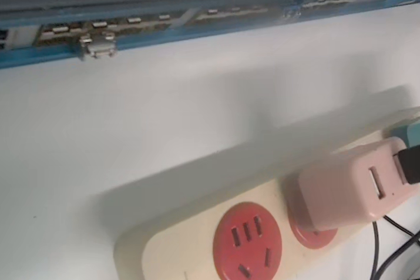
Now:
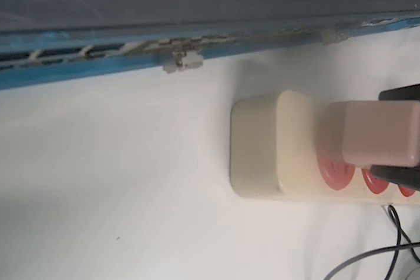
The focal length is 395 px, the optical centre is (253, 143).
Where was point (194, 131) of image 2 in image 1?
[125, 117]
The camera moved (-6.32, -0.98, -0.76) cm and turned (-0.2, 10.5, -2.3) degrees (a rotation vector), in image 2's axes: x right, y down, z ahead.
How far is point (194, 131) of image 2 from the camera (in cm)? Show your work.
Match in image 1: (125, 117)
Lens distortion: small
Corrected for the turn = (125, 117) rotated by (0.2, -10.5, 2.3) degrees = (40, 106)
Parallax in x = 40 - 194 = -154 px
Pixels from centre = 40 - 253 = -213 px
Depth = (focal length * move right - pixels from centre * move ahead) / parallax = (395 * (-6.32) - (-213) * (-0.76)) / (-154) = (-2496.4 - 161.88) / (-154) = -2658.28 / (-154) = 17.3 cm
